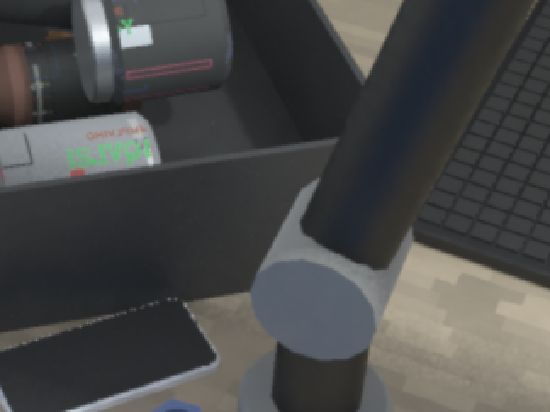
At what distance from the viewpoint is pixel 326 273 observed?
0.73m

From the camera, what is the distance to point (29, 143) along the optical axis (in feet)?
3.01

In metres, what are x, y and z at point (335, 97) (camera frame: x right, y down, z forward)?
(0.043, -0.077, 0.999)

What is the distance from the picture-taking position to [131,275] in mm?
912

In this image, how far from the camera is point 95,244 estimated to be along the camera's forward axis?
88.5 centimetres

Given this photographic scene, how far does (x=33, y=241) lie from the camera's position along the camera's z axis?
2.844ft

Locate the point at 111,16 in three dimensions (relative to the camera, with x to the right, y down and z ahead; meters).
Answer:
(-0.114, -0.133, 0.965)

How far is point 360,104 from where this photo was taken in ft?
2.26

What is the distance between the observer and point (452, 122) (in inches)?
26.32

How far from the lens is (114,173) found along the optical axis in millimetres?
855
